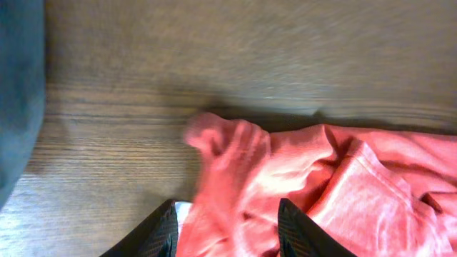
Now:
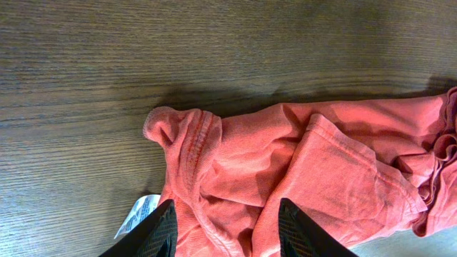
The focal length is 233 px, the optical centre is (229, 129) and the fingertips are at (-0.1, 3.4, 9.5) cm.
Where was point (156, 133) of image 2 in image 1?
[202, 142]
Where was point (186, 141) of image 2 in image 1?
[235, 154]
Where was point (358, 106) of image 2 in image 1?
[396, 137]
